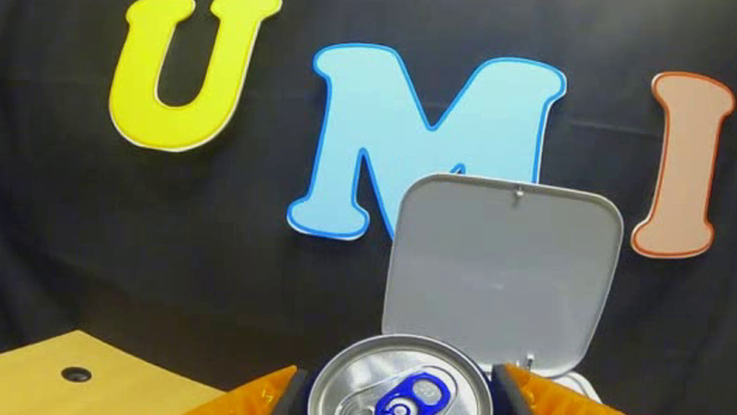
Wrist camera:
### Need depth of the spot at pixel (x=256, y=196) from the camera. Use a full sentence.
The spot at pixel (x=256, y=196) is at a depth of 0.62 meters.

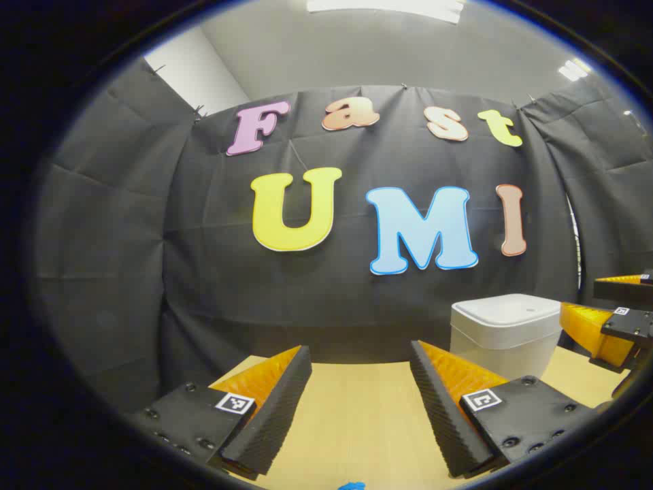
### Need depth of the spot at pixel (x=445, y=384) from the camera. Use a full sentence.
The spot at pixel (x=445, y=384) is at a depth of 0.08 meters.

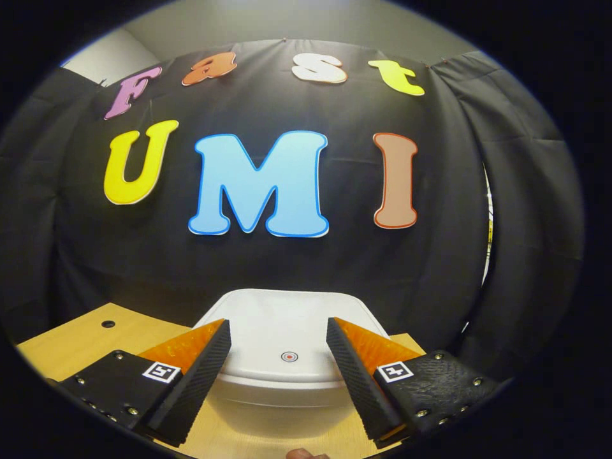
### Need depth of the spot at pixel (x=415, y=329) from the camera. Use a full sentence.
The spot at pixel (x=415, y=329) is at a depth of 0.56 meters.

